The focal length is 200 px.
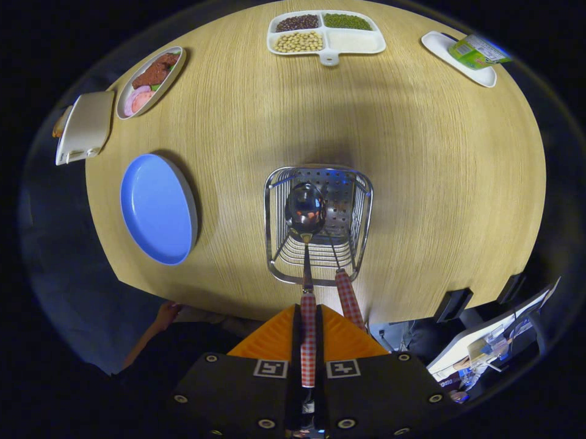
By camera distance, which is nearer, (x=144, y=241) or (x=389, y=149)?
(x=389, y=149)

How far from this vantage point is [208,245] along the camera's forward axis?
0.30 m

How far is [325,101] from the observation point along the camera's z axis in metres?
0.19

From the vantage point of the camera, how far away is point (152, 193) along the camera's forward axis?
0.933 feet

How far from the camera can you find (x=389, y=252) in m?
0.24

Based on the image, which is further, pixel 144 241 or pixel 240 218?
pixel 144 241

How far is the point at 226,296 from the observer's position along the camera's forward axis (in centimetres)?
34.3

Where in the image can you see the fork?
[348, 295]

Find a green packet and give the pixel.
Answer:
(464,58)

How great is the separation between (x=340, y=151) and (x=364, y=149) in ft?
0.09

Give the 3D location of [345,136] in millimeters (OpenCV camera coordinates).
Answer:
(58, -110, 204)

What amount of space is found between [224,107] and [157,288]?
49.4 centimetres

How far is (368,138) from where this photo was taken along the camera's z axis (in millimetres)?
199

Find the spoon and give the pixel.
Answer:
(305,210)

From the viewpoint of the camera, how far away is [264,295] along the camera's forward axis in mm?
319

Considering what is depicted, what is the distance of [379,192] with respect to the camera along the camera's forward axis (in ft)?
0.71

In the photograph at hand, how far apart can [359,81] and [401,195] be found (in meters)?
0.17

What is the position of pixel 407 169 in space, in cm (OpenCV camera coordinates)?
(13.2, -6.9, 19.9)

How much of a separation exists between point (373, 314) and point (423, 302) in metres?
0.09

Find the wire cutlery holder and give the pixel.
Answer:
(274,241)

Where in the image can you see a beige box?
[85, 125]

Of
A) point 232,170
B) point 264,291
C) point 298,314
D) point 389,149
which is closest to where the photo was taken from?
point 298,314

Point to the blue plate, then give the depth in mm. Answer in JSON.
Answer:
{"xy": [158, 207], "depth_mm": 292}
